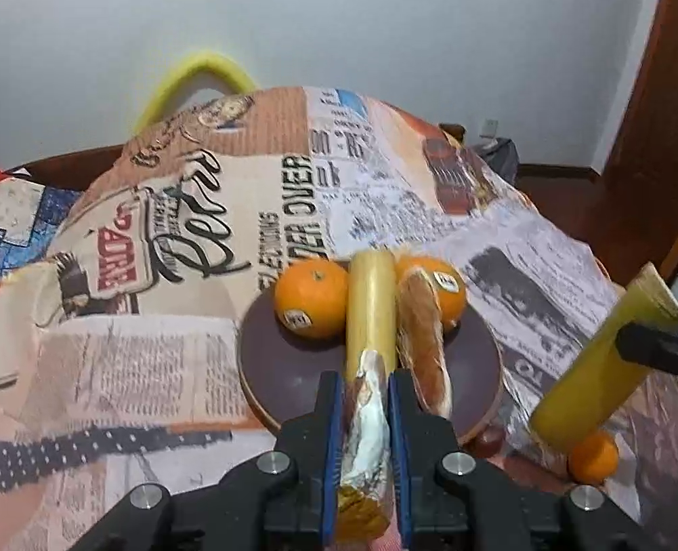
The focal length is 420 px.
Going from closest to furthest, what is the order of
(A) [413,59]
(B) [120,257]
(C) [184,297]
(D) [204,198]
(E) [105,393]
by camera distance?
(E) [105,393]
(C) [184,297]
(B) [120,257]
(D) [204,198]
(A) [413,59]

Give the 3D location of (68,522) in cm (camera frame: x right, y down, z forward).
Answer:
(-16.0, 14.1, 17.2)

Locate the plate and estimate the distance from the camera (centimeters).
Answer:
(294, 376), 28.5 centimeters

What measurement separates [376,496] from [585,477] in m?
0.21

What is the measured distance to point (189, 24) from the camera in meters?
1.18

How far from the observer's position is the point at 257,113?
0.63m

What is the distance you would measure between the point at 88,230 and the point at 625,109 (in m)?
2.46

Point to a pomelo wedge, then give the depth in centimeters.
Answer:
(365, 451), 9.6 centimeters

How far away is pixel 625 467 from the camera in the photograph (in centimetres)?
23.1

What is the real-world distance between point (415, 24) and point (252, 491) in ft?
5.55

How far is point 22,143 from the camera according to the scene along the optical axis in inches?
47.38

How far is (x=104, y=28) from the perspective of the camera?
3.531ft

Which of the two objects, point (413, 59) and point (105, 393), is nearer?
point (105, 393)

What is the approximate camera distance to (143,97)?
4.233 ft

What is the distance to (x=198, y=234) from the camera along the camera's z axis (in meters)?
0.44

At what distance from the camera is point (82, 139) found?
130.2 centimetres

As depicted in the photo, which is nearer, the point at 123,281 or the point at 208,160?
the point at 123,281

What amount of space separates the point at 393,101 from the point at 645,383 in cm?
152.5

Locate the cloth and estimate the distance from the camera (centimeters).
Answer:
[111, 356], 26.8 centimeters

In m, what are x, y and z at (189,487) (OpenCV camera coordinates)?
(-0.087, 0.120, 0.205)
